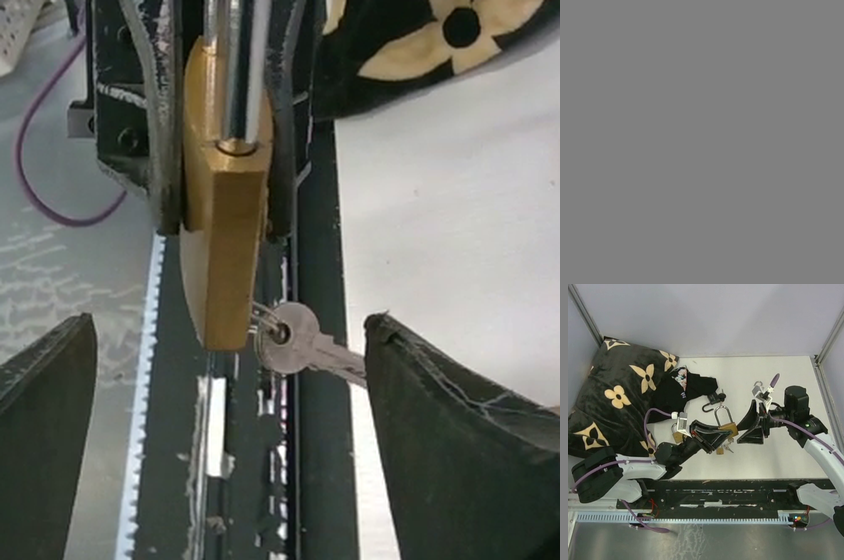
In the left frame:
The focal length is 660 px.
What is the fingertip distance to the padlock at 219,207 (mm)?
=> 41 mm, roughly.
